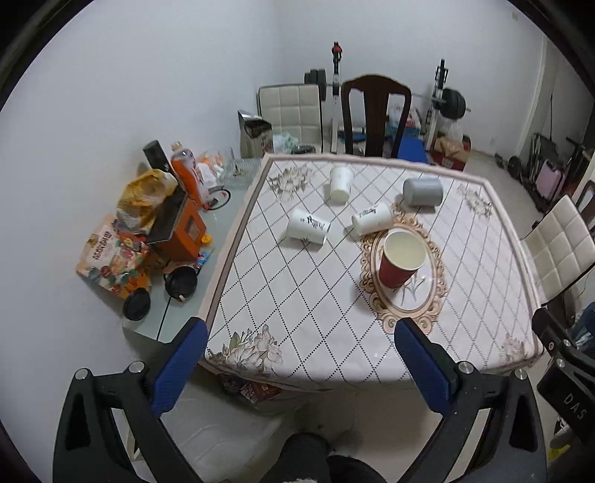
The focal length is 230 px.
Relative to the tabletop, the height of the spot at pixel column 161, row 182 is 15.9 cm.
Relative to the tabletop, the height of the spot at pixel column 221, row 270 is 0.0 cm.
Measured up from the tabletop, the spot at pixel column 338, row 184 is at 5.2 cm.
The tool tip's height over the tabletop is 30.5 cm.
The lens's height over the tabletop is 43.2 cm.
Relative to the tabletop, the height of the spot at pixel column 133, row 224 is 12.7 cm.
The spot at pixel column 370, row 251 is 0.0 cm above the tabletop.
